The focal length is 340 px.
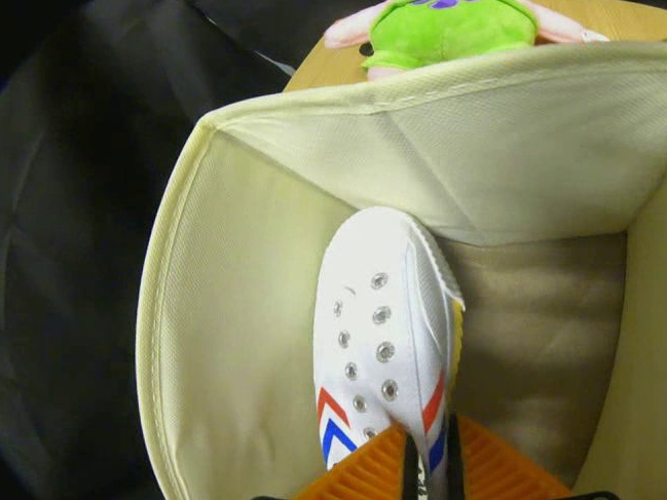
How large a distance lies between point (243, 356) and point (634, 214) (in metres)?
0.236

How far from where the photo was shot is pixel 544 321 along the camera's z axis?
7.44 inches

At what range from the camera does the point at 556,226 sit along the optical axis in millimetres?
165

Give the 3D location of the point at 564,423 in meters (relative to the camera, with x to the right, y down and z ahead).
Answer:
(0.159, 0.145, 0.169)

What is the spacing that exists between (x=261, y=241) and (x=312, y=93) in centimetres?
9.5

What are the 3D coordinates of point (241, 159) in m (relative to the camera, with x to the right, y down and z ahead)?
(-0.049, -0.052, 0.161)

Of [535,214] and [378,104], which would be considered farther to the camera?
[535,214]

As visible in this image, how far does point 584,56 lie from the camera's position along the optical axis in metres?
0.055

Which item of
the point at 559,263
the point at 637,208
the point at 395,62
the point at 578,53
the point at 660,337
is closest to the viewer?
the point at 578,53

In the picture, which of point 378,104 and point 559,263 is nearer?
point 378,104

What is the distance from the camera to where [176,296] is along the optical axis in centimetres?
14.4

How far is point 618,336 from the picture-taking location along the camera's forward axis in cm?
15.3

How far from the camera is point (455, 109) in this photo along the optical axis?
0.092 m

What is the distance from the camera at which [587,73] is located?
5.9cm

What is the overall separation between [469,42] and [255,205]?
0.212m

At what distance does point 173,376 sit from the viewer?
139 mm

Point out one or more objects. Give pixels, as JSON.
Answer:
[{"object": "shoe", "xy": [380, 334]}]

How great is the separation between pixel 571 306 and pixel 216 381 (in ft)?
0.728
